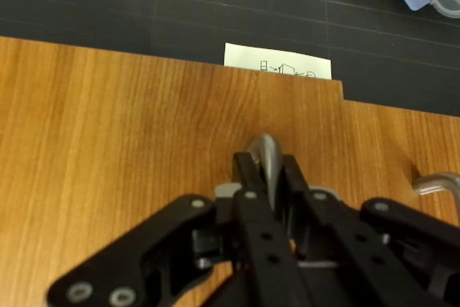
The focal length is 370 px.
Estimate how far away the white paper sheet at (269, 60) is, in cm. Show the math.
Real span ≈ 18.3 cm
Edge pixels: (224, 54), (330, 69)
Span in the image = √((330 - 224)² + (69 - 54)²) = 107 px
Distance = focal length × real span / span in the image = 370 × 18.3 / 107 = 63.3 cm
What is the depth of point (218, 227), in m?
0.12
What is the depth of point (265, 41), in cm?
62.1
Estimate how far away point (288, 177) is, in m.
0.15
